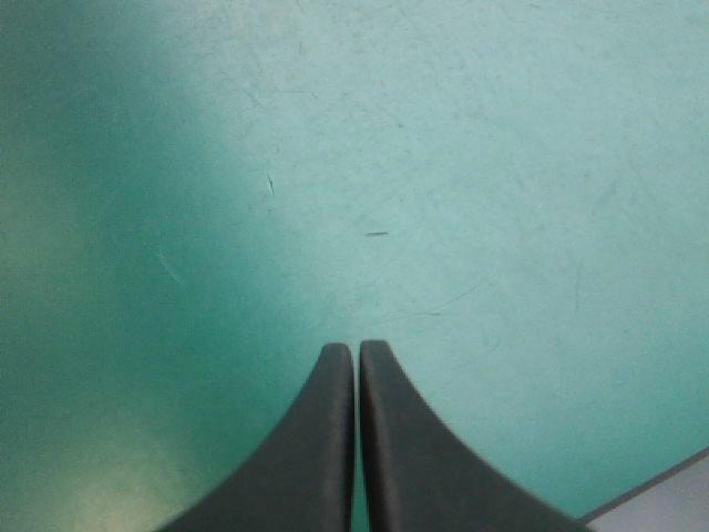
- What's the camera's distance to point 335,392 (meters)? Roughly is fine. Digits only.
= 0.09
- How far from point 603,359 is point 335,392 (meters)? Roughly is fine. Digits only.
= 0.16
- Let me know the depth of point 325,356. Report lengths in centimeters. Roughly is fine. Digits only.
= 11
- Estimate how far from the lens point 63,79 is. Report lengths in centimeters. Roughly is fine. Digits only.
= 25
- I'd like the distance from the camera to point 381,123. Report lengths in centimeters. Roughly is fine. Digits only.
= 25
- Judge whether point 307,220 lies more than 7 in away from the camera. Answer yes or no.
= Yes
